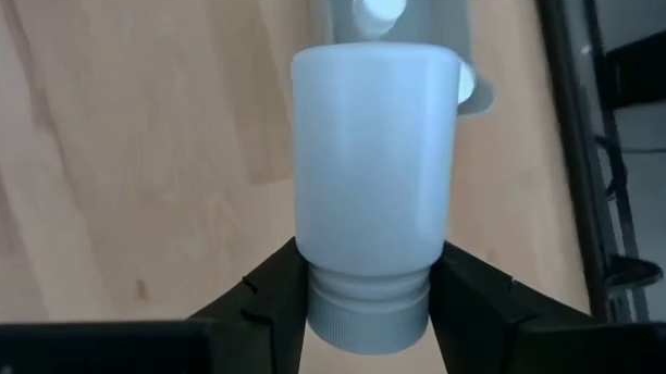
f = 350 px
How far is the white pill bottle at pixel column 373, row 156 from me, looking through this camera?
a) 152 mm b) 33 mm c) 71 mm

c

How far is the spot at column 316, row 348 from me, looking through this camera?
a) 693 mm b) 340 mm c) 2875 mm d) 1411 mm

b

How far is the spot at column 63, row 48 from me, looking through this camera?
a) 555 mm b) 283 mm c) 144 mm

b

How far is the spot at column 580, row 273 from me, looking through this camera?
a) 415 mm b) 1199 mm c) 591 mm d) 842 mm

a

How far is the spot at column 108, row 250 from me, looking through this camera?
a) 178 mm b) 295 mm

b

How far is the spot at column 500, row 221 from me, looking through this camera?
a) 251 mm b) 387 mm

b

